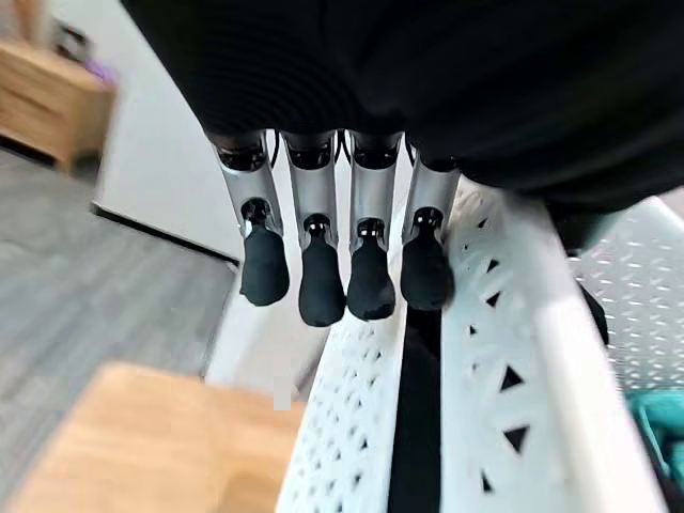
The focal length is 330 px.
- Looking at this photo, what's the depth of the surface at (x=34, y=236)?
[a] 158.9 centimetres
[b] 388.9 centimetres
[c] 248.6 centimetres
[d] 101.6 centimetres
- [d] 101.6 centimetres
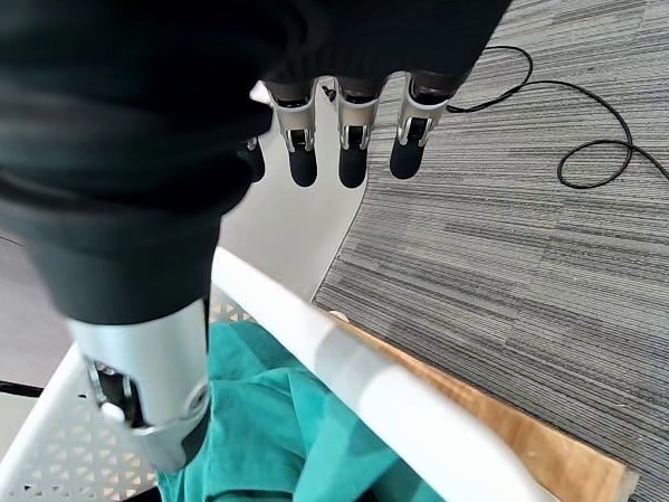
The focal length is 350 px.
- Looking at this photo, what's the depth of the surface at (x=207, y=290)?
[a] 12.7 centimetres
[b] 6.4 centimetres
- [b] 6.4 centimetres
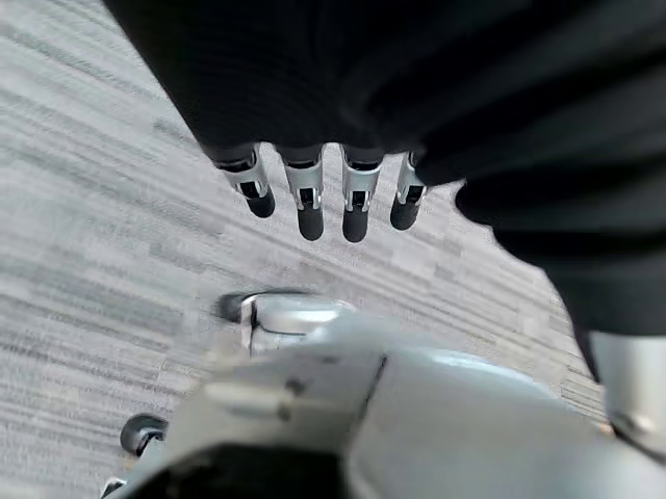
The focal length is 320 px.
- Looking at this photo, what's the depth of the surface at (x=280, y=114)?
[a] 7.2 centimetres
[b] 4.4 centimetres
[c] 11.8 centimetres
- [a] 7.2 centimetres
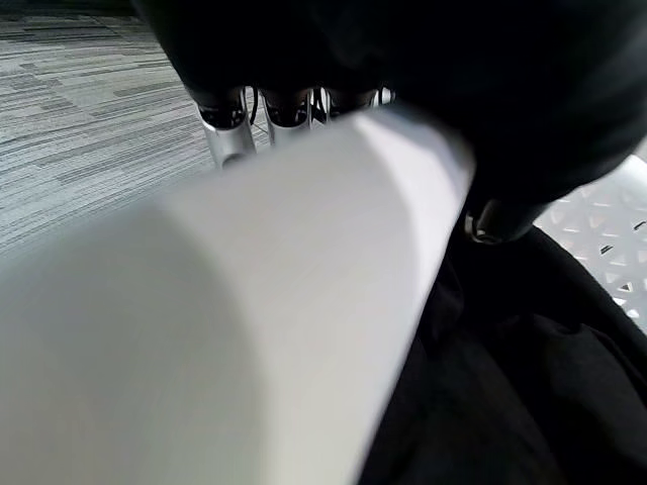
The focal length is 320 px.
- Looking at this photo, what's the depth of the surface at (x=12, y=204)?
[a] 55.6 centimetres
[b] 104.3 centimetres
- [a] 55.6 centimetres
